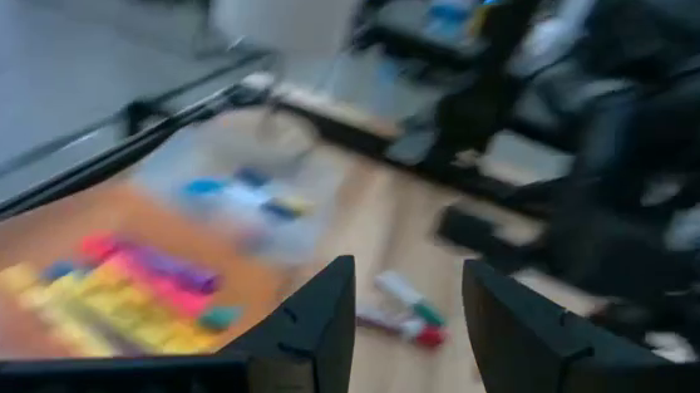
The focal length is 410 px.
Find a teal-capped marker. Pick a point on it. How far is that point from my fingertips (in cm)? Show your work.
Where the fingertips would meet: pixel (415, 275), depth: about 11.0 cm
Teal-capped marker: pixel (389, 281), depth: about 45.0 cm
Ahead = object depth - fingertip depth = 45.0 - 11.0 = 34.0 cm
Right of the fingertips: about 0.3 cm
Down from the fingertips: about 6.6 cm
Distance = sqrt(ahead^2 + right^2 + down^2) = sqrt(34.0^2 + 0.3^2 + 6.6^2) = 34.6 cm
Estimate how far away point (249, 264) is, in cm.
40.8
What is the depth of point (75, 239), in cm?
34.5
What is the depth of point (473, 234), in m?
0.273
